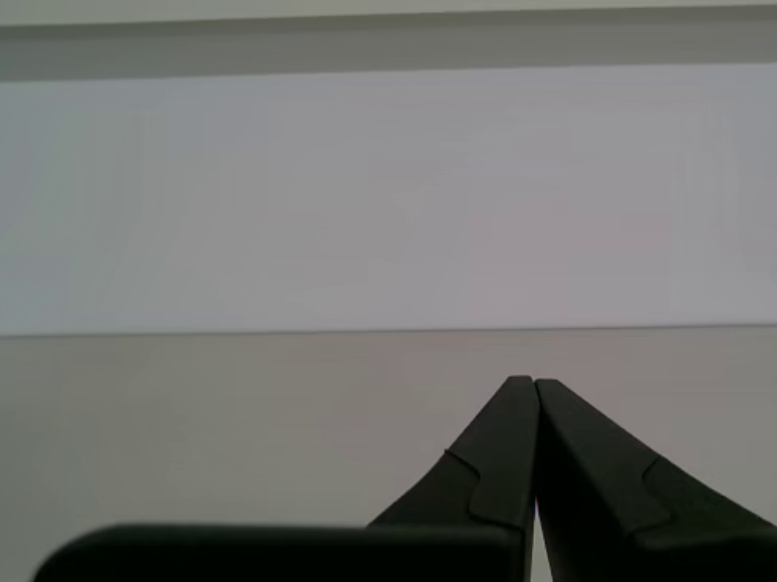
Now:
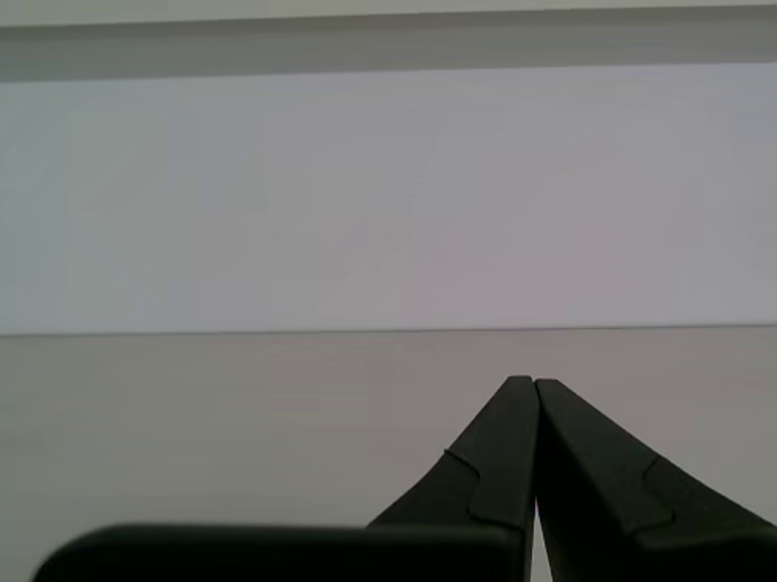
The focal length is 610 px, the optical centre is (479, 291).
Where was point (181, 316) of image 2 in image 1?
[182, 316]
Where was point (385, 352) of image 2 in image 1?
[385, 352]
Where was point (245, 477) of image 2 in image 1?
[247, 477]
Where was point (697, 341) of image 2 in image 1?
[696, 341]
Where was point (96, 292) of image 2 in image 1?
[97, 293]
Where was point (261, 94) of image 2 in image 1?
[261, 96]
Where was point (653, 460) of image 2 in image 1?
on the gripper
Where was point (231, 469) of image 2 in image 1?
[232, 470]
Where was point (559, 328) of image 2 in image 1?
[558, 328]
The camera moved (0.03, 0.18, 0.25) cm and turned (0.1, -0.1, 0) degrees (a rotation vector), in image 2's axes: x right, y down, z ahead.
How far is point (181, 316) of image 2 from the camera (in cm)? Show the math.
In image 1: (182, 316)
Lens distortion: small
Without the rotation = (182, 316) rotated by (-0.1, 0.1, 0) degrees = (183, 317)
Disparity in x = 183 - 181 = 2 px, too small to triangulate
Depth: about 53.3 cm
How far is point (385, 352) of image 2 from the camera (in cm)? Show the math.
In image 1: (385, 352)
Lens distortion: small
Without the rotation = (385, 352) rotated by (-0.1, 0.1, 0) degrees = (386, 353)
Disparity in x = 386 - 385 = 1 px, too small to triangulate
Depth: about 51.2 cm
